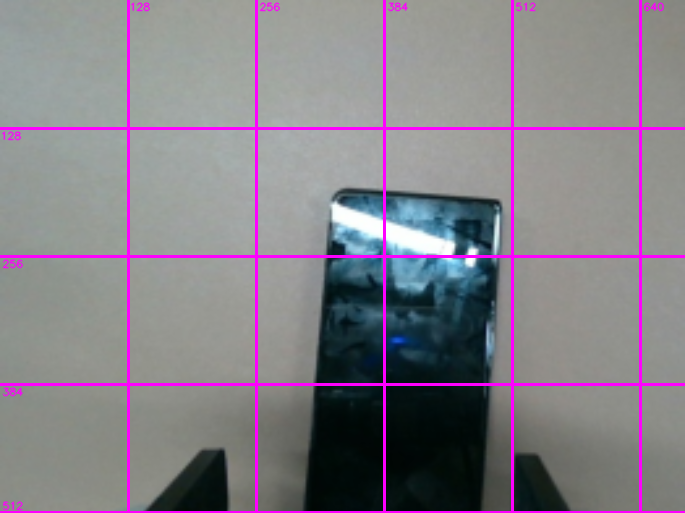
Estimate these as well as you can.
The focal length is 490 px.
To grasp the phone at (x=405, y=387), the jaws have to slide right.
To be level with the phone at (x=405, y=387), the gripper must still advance 1.2 in.
